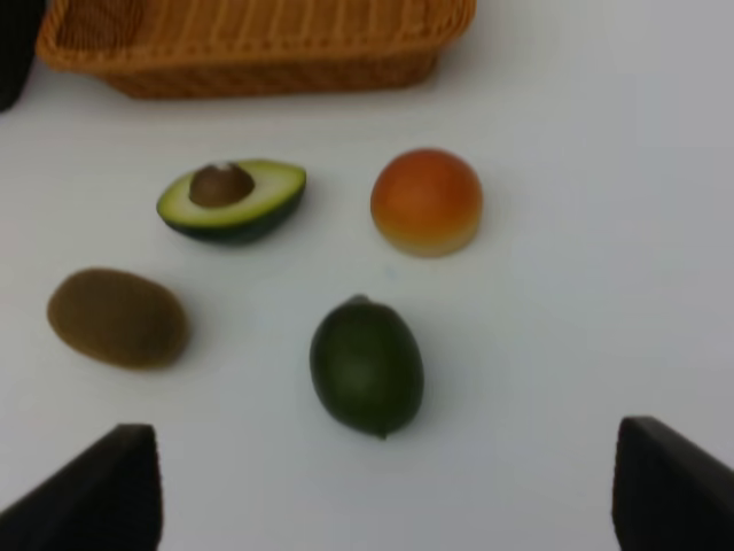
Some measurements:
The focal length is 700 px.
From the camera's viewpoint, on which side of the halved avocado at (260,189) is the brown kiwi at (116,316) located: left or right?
left
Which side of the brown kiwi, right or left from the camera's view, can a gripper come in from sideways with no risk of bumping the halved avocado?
left
